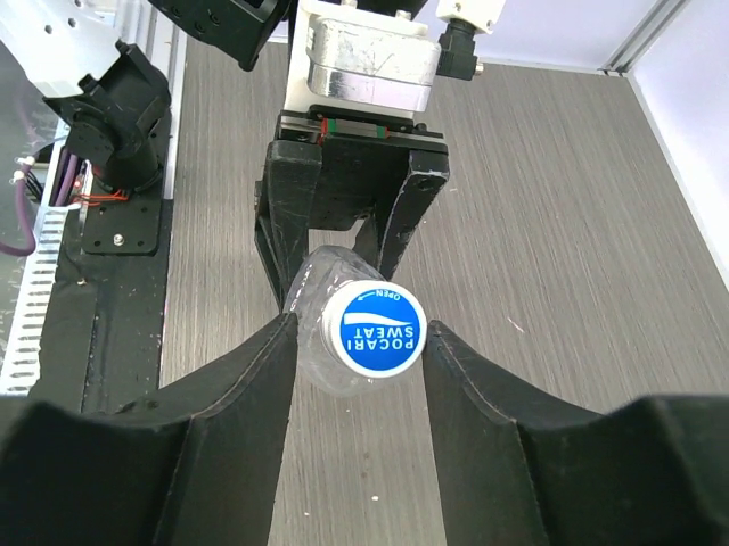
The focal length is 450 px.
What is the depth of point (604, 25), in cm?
72.6
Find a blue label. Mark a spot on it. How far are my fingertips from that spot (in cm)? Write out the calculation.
Where the fingertips would meet: at (357, 326), depth ≈ 14.9 cm
Blue label: at (381, 324), depth ≈ 13.2 cm
Ahead = object depth − fingertip depth = 13.2 − 14.9 = -1.7 cm
Right of the fingertips ≈ 0.7 cm
Down from the fingertips ≈ -0.3 cm
Total distance = √(ahead² + right² + down²) = √((-1.7)² + 0.7² + (-0.3)²) = 1.9 cm
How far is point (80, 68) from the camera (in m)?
0.334
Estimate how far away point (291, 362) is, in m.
0.136
